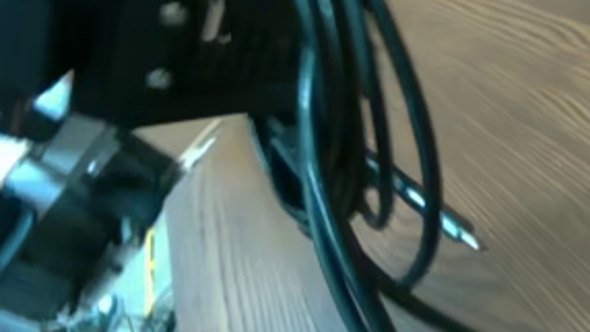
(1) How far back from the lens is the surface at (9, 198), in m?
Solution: 3.647 meters
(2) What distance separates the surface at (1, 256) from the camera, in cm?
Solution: 352.3 centimeters
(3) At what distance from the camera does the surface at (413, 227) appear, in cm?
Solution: 45.4 centimeters
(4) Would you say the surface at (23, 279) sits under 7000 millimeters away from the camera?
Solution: yes
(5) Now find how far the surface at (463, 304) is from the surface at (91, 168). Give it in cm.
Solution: 375.7 centimeters
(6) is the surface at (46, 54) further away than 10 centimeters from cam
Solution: yes
